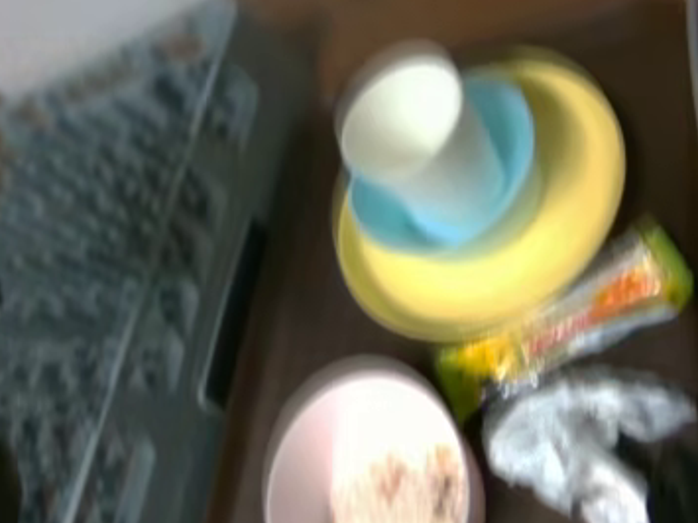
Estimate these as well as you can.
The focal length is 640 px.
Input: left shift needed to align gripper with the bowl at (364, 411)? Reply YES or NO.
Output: NO
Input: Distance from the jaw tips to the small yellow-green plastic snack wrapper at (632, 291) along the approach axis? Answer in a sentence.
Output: To be level with the small yellow-green plastic snack wrapper at (632, 291), the gripper must still advance 20.2 cm.
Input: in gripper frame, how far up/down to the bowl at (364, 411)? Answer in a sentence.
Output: The gripper's vertical error to the bowl at (364, 411), expressed in its own frame, is 15.2 cm down.
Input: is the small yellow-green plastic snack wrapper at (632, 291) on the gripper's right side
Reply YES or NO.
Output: YES
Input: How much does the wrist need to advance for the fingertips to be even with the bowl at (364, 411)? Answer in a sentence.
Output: The axial distance from the jaws to the bowl at (364, 411) is 21.4 cm.
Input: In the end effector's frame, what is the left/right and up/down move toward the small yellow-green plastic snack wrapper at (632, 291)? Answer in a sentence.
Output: In the gripper's own frame, pointing the fingers straight at the small yellow-green plastic snack wrapper at (632, 291) calls for a shift of 14.6 cm to the right and 7.1 cm down.
